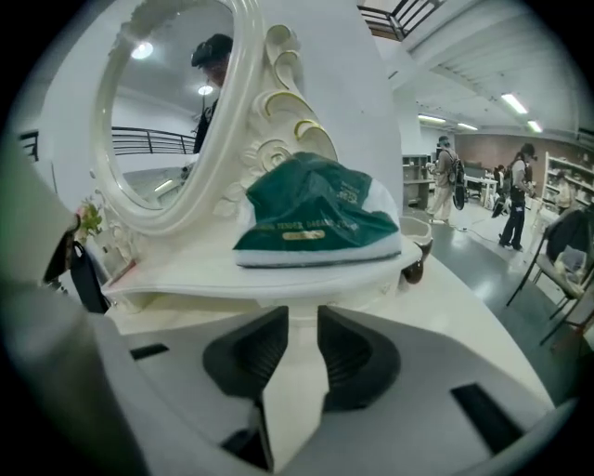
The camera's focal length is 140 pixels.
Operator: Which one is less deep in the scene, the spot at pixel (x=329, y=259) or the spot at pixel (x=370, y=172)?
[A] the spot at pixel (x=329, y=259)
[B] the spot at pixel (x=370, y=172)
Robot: A
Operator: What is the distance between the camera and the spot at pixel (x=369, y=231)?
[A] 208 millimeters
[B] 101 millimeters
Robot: B
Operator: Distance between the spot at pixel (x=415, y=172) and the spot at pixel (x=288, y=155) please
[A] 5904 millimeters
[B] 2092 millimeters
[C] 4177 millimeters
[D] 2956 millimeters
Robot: C
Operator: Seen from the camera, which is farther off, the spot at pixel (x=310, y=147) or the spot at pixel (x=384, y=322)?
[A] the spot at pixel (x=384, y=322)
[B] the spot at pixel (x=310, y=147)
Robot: B
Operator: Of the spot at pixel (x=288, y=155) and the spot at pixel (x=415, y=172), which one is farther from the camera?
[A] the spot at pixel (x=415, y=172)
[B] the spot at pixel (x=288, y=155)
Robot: A
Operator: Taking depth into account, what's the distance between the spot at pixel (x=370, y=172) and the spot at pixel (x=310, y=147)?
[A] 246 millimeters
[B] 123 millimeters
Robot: B
